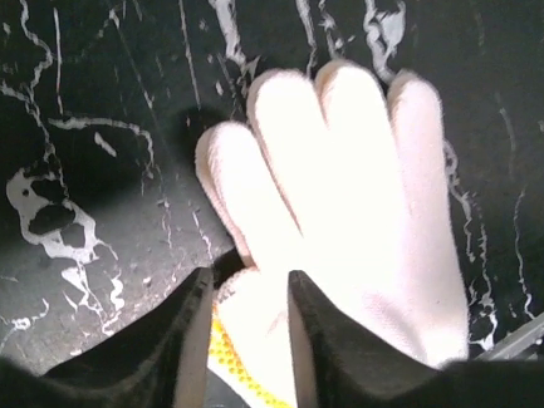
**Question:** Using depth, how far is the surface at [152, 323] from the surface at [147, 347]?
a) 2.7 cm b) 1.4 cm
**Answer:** b)

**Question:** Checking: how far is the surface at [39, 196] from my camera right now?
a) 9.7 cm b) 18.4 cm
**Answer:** b)

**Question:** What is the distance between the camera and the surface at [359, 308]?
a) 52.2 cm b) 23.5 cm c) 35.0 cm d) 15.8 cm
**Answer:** b)

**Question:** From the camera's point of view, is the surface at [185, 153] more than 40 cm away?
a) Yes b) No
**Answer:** b)

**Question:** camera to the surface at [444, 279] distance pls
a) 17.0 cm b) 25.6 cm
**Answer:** b)

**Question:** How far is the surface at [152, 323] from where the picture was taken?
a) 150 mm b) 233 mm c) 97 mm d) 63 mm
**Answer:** c)

